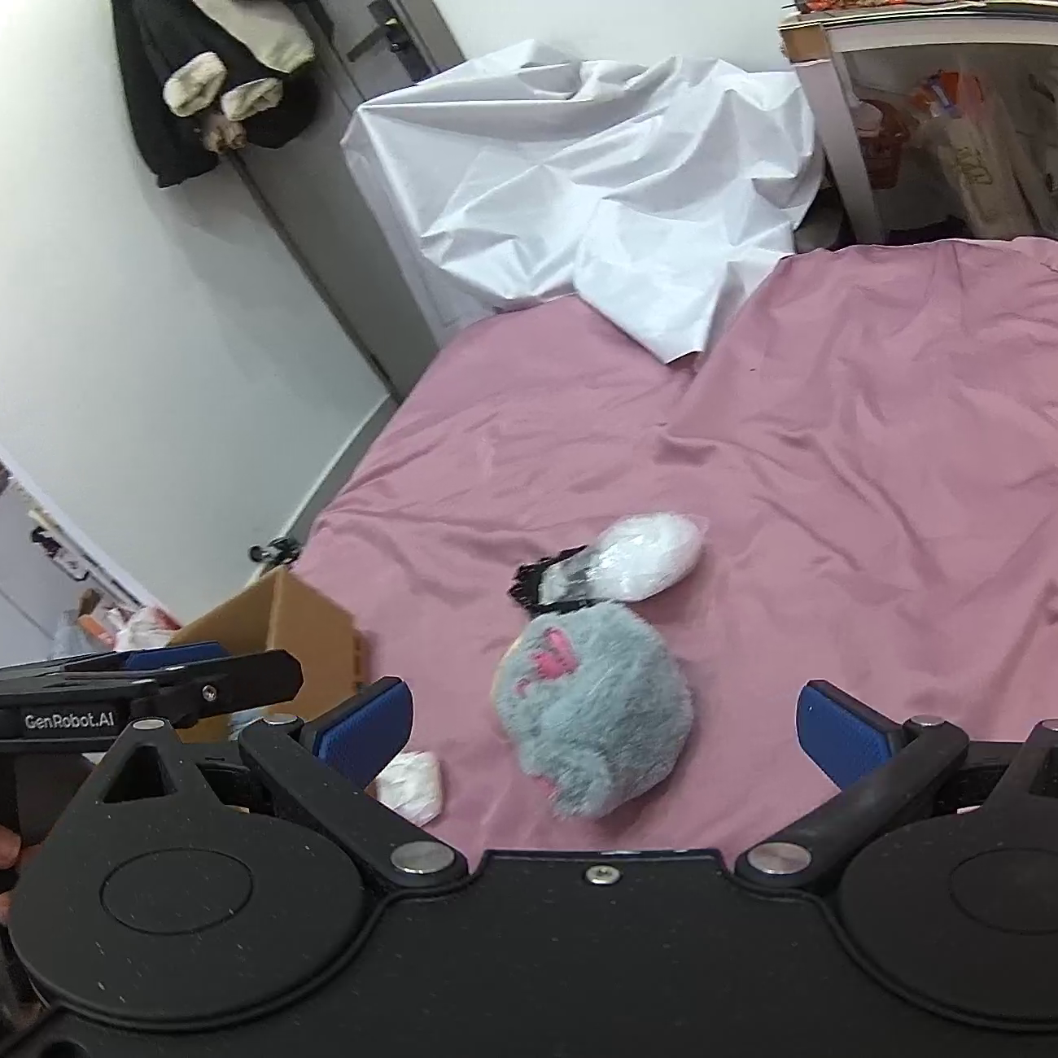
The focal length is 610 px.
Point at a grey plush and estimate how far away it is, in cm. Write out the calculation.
Location: (592, 696)
Edges: (517, 747), (672, 658)
Apparent size = √((672 - 517)² + (747 - 658)²) = 179 px
Physical size ≈ 8.0 cm
Distance = focal length × physical size / apparent size = 610 × 8.0 / 179 = 27.3 cm
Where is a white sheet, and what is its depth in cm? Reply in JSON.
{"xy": [538, 174], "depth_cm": 73.3}
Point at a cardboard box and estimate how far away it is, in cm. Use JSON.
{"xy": [281, 611], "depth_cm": 35.8}
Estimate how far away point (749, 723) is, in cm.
27.0
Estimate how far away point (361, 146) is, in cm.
68.6
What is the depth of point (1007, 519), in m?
0.271
